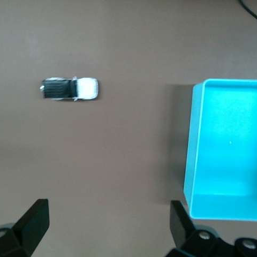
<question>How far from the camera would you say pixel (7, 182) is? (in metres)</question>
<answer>Approx. 0.558 metres.</answer>
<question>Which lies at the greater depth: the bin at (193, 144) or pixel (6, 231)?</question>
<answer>The bin at (193, 144).</answer>
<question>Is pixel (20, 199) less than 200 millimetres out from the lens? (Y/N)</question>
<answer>N.</answer>
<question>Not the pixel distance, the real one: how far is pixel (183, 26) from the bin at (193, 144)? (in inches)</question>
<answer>Approx. 10.8 inches.</answer>
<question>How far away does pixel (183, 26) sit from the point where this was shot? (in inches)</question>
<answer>Approx. 19.0 inches.</answer>
